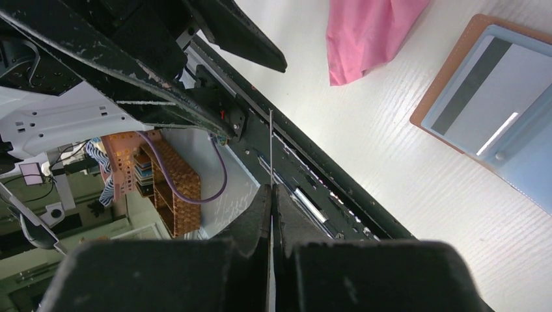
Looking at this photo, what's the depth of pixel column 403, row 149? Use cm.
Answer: Maybe 30.4 cm.
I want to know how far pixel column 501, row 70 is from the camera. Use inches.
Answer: About 8.4 in from the camera.
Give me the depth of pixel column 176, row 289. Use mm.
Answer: I'd say 30 mm.
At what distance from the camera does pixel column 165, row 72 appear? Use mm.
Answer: The camera is 200 mm from pixel column 165, row 72.
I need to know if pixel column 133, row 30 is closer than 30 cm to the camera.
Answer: yes
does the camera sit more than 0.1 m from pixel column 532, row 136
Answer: yes
